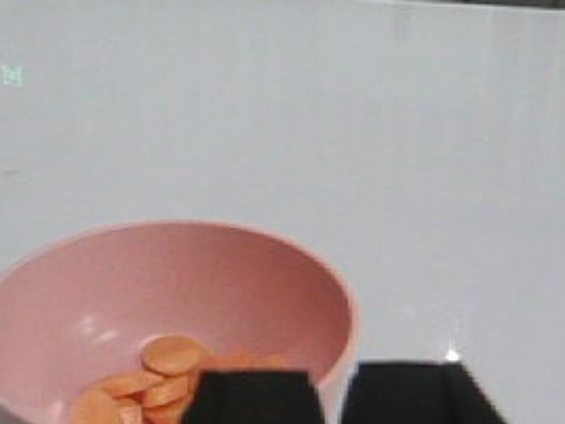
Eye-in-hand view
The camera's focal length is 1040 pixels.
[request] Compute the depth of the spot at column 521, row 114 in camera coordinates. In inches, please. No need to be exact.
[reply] 27in
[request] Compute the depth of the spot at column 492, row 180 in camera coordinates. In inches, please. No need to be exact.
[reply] 24in
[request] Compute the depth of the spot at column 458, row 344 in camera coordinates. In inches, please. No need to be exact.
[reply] 18in
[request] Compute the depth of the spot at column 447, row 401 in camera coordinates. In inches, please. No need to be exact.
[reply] 4in
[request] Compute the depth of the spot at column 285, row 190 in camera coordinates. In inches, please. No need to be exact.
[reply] 23in
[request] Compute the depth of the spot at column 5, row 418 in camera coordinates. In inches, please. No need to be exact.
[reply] 13in
